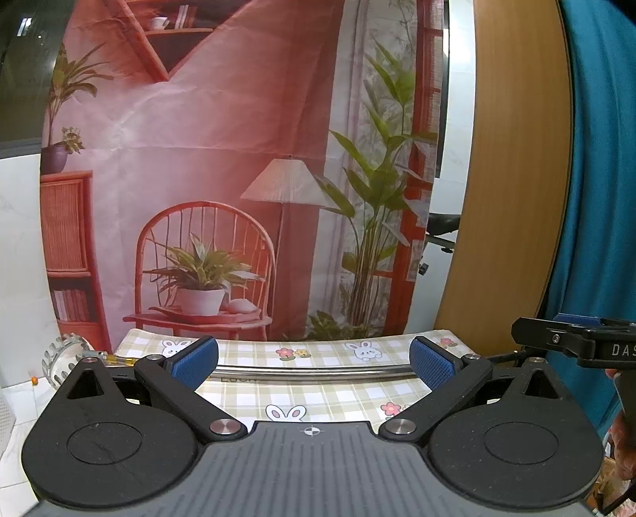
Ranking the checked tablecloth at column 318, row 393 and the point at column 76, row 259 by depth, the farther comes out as the point at column 76, row 259.
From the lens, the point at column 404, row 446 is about 5.3 cm away.
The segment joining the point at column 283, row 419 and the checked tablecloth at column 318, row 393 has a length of 10.2 cm.
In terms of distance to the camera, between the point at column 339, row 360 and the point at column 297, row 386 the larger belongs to the point at column 339, row 360.
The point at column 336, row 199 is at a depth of 84.4 cm.
